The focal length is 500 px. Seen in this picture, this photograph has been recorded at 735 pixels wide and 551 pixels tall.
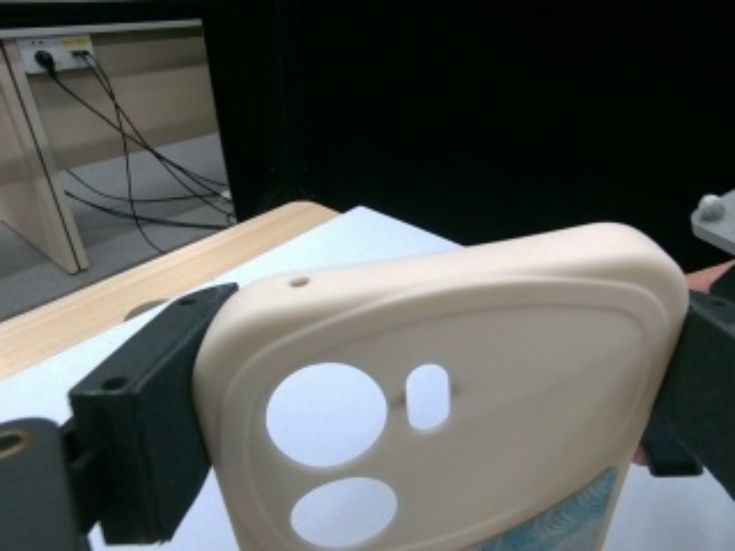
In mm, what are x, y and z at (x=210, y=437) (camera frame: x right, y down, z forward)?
(-25, 26, 82)

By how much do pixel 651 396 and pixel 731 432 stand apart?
1.7 centimetres

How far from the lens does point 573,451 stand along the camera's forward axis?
9.2 cm

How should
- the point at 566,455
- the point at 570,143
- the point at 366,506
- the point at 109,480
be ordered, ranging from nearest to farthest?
1. the point at 109,480
2. the point at 566,455
3. the point at 366,506
4. the point at 570,143

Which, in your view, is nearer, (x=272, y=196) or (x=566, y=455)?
(x=566, y=455)

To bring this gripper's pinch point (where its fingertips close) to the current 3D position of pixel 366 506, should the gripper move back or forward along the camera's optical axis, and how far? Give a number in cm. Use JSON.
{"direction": "forward", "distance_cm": 15.8}

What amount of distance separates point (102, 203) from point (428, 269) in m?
2.21

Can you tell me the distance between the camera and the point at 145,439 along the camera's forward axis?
0.07 meters

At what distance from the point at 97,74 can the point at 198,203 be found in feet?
2.24

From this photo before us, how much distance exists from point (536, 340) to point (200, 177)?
221.7cm

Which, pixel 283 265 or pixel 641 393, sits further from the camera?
pixel 283 265

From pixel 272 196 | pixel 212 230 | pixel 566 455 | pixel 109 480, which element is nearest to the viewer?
pixel 109 480

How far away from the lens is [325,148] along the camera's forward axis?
1.38 m

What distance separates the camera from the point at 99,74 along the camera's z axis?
141.6cm

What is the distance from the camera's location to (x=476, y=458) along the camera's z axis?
9.1 cm

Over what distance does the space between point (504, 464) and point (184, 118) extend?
1.81m

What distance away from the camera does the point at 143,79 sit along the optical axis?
155.1 cm

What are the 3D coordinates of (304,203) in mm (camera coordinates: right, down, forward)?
(-77, -89, 624)

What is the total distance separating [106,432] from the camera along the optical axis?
6.7 centimetres

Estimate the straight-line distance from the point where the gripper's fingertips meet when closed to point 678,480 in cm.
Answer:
26.3

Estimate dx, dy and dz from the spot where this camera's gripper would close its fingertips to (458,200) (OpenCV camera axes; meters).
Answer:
(0.193, -0.179, 1.024)

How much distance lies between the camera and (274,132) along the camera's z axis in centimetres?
137.6

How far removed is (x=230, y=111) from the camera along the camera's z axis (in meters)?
1.30

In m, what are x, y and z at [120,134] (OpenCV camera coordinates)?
(-0.724, -0.417, 1.519)

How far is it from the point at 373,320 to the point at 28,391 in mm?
348

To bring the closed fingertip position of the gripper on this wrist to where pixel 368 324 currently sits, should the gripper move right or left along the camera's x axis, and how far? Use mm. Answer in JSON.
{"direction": "left", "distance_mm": 18}
